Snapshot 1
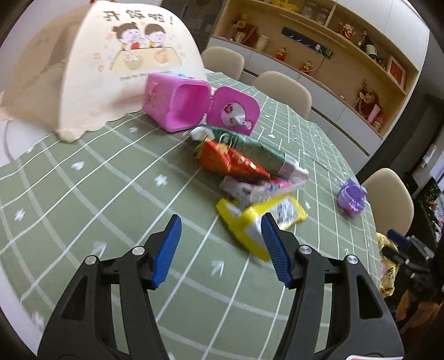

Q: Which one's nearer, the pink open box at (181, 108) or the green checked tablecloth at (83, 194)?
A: the green checked tablecloth
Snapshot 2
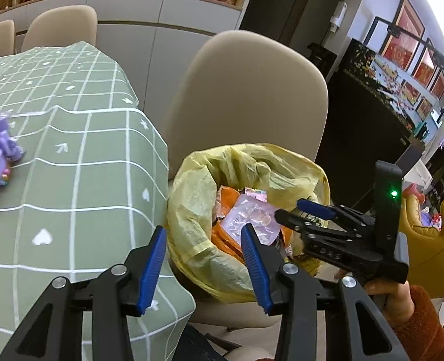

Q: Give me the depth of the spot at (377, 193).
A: 5.9 in
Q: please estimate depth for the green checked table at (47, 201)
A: 4.7 in
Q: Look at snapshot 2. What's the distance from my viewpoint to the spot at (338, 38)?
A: 52.7 in
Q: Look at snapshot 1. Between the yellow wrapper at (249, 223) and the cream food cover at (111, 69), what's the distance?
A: 12.0 in
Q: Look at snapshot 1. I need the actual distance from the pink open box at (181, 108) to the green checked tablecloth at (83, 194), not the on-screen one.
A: 7.4 in
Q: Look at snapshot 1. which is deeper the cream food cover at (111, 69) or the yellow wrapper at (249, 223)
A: the cream food cover
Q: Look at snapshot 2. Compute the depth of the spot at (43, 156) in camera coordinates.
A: 5.5 in
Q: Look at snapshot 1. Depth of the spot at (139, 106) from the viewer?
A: 10.3 in
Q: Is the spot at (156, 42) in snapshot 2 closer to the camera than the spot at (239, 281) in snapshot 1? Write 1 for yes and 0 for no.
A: 0
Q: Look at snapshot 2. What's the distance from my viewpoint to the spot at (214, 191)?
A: 10.0 in
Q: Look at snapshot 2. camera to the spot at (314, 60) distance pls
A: 61.5 in
